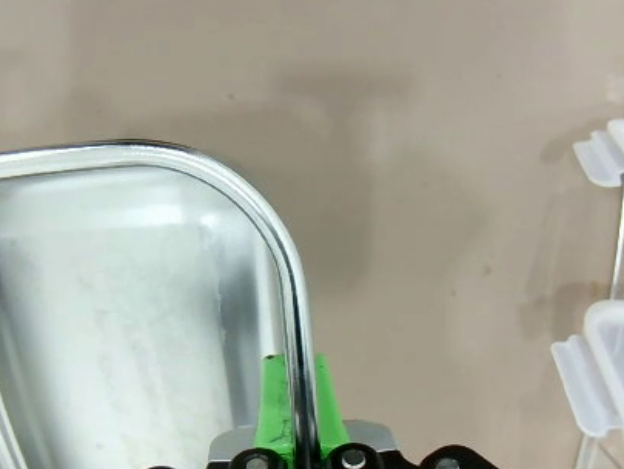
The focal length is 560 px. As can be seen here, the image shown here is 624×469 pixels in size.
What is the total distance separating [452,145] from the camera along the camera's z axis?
0.34 m

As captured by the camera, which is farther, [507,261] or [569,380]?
[507,261]

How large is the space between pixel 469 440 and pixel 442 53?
26.2 cm

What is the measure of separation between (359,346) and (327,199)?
3.85 inches

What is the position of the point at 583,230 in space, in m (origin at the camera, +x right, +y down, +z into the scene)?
(0.180, -0.004, 0.343)

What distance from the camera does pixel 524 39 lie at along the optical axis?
32.6cm

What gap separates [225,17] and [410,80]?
0.12 meters

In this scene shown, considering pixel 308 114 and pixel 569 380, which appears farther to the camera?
pixel 308 114

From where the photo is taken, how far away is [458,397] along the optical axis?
0.36 meters

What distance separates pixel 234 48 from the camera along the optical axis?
13.15 inches

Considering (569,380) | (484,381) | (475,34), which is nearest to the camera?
(569,380)

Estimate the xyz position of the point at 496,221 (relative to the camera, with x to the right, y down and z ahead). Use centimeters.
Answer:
(11.8, -0.9, 34.5)

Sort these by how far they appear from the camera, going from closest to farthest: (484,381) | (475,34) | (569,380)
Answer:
1. (569,380)
2. (475,34)
3. (484,381)

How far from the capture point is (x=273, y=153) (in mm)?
344

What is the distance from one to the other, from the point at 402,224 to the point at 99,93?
213mm

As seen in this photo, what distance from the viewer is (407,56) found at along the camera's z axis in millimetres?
331

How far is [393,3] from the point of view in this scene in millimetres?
326

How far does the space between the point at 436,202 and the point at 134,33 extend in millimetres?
221

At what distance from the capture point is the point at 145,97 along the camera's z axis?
0.34m

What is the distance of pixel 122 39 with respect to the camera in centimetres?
33.5

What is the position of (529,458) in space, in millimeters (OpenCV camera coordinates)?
(162, 163, 370)

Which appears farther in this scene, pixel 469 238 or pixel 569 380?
pixel 469 238

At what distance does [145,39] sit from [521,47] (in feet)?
0.78
